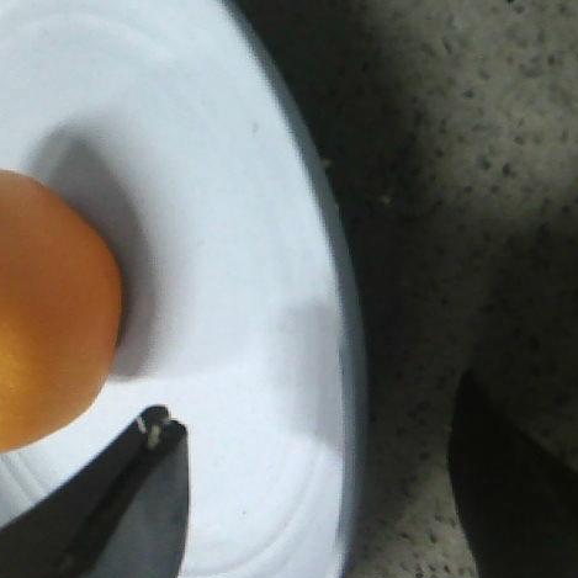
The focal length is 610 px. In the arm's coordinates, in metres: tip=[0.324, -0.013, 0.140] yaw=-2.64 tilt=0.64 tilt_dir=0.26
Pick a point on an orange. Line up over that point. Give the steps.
Orange: at (16, 286)
Spot straight below the gripper: (390, 397)
Offset right in the picture: about -0.075 m
Offset up in the picture: about 0.026 m
Picture right, in the arm's axes = (cos(yaw), sin(yaw)) = (cos(-2.64), sin(-2.64)) = (-0.877, -0.481)
Picture up, in the arm's axes = (-sin(yaw), cos(yaw)) = (0.481, -0.877)
Move = offset right * picture right + offset up * picture up = -0.075 * (-0.877, -0.481) + 0.026 * (0.481, -0.877) = (0.078, 0.013) m
Goal = tip + move = (0.324, -0.013) + (0.078, 0.013) = (0.402, 0.000) m
Length of the move = sqrt(0.078^2 + 0.013^2) = 0.079 m
Lined up to begin with (within 0.02 m)? 0.079 >= 0.02, so no
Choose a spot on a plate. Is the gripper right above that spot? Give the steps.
Plate: at (150, 110)
Spot straight below the gripper: (390, 397)
Offset right in the picture: about -0.065 m
Offset up in the picture: about 0.066 m
Picture right, in the arm's axes = (cos(yaw), sin(yaw)) = (cos(-2.64), sin(-2.64)) = (-0.877, -0.481)
Picture up, in the arm's axes = (-sin(yaw), cos(yaw)) = (0.481, -0.877)
Move = offset right * picture right + offset up * picture up = -0.065 * (-0.877, -0.481) + 0.066 * (0.481, -0.877) = (0.089, -0.027) m
Goal = tip + move = (0.324, -0.013) + (0.089, -0.027) = (0.413, -0.040) m
Length of the move = sqrt(0.089^2 + (-0.027)^2) = 0.093 m
Lined up (within 0.02 m)? 0.093 >= 0.02, so no
